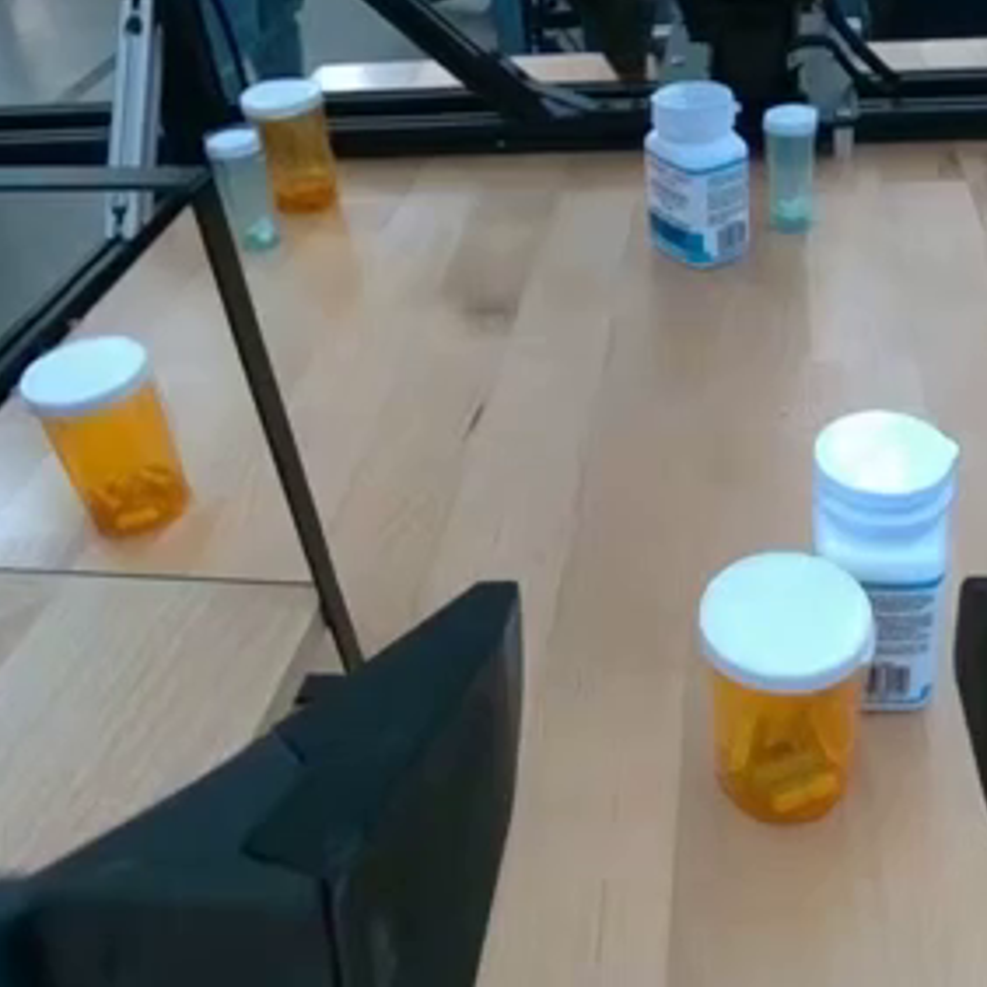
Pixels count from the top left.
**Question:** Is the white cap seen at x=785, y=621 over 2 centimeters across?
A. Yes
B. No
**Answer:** A.

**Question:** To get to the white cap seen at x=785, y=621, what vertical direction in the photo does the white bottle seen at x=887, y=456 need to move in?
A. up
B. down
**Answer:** B.

